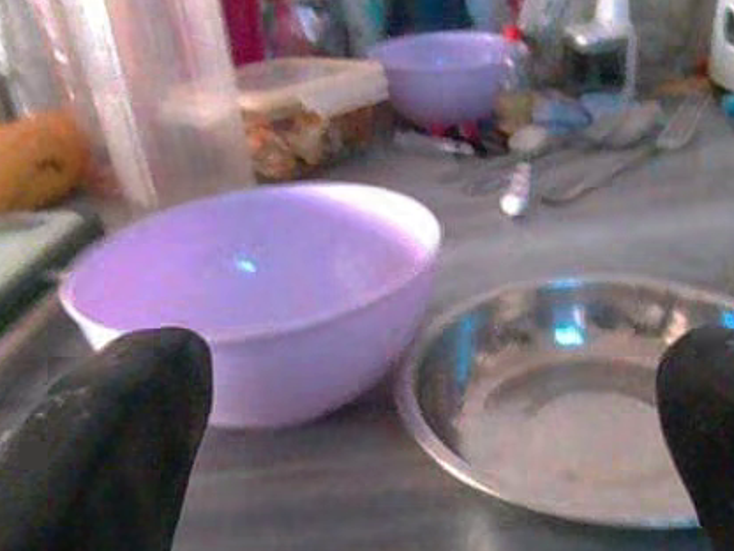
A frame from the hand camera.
Prompt: Please determine how far apart the spot at pixel (177, 385) and the spot at pixel (67, 165) are. Use inches. Tell me briefly.
Response: It's about 20.0 inches.

Prompt: Determine whether the spot at pixel (67, 165) is located at a distance greater than 52 inches from the camera. (Y/N)
Response: N

Prompt: depth of the spot at pixel (318, 159)
Use inches. Tell me briefly.
Response: Its depth is about 21.0 inches.

